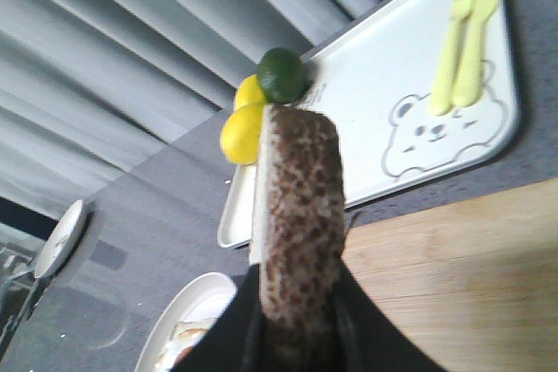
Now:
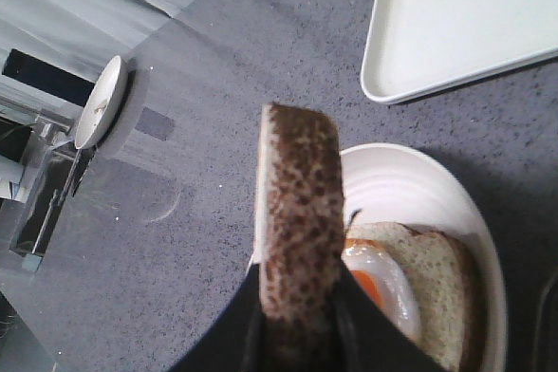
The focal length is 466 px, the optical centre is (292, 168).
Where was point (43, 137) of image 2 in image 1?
[5, 267]
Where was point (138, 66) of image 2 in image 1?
[96, 208]
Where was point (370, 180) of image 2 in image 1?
[214, 294]
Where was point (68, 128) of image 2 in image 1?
[30, 259]
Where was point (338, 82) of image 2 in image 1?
[213, 232]
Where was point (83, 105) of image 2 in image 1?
[45, 240]
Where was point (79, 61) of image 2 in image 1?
[47, 202]
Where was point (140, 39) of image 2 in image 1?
[101, 186]
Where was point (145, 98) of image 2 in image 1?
[100, 233]
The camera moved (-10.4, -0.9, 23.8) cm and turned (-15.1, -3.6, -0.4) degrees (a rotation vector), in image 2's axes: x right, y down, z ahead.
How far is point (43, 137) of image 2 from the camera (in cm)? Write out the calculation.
In image 1: (5, 267)
Lens distortion: small
Corrected for the turn = (5, 267) rotated by (15.1, 3.6, 0.4) degrees = (49, 140)
Disparity in x = 49 - 43 = 6 px, too small to triangulate
Estimated depth ≈ 134.8 cm
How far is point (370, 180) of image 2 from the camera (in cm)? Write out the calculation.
In image 1: (214, 294)
Lens distortion: small
Corrected for the turn = (214, 294) rotated by (15.1, 3.6, 0.4) degrees = (246, 167)
Disparity in x = 246 - 370 = -124 px
Pixels from centre = 246 - 292 = -46 px
Depth = (focal length · move right - pixels from centre · move ahead) / disparity = (466 · (-10.4) - (-46) · 23.8) / (-124) = (-4846.4 - (-1094.8)) / (-124) = -3751.6 / (-124) = 30.3 cm
